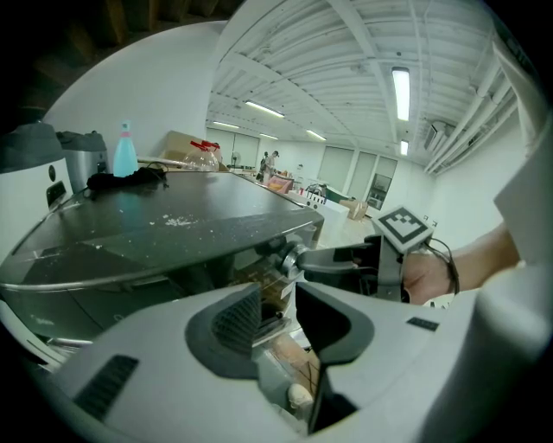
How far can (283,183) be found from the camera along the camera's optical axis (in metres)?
3.104

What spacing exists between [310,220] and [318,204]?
2789 millimetres

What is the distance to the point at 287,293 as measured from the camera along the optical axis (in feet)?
0.889

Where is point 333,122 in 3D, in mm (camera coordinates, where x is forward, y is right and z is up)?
(3233, 1666, 2941)

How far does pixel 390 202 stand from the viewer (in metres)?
4.148

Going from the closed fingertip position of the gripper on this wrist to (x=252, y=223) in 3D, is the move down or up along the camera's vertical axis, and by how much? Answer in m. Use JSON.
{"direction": "up", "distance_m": 0.048}

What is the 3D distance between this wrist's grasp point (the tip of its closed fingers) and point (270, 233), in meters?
0.073

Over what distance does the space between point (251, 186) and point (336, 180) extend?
230.48 inches

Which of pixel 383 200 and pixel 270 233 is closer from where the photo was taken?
pixel 270 233

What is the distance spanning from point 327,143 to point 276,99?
130.08 inches

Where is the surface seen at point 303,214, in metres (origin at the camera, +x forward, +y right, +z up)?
(0.263, 0.053, 0.011)

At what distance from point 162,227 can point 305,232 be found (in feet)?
0.697

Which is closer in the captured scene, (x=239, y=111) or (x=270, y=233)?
(x=270, y=233)

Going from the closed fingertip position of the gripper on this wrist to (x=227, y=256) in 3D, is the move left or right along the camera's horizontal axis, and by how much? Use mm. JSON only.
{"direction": "left", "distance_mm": 59}

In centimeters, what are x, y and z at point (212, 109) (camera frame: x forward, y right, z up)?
(359.5, -238.8, 400.5)

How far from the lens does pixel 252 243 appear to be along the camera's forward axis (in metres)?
0.144

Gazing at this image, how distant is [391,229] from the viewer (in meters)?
0.133

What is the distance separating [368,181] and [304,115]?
3.681m

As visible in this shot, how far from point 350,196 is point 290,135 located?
12.403ft

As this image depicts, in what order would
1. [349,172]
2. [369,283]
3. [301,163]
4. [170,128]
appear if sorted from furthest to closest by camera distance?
1. [301,163]
2. [349,172]
3. [170,128]
4. [369,283]

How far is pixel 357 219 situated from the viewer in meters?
4.251

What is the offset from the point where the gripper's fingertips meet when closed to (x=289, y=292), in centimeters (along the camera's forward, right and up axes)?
(17.0, 2.0, -11.8)

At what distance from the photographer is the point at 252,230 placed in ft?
0.548

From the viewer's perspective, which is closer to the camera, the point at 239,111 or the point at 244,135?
the point at 239,111

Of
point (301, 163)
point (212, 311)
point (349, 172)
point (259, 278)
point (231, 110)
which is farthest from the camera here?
point (301, 163)

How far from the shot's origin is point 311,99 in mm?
2338

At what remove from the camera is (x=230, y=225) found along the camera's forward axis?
0.551ft
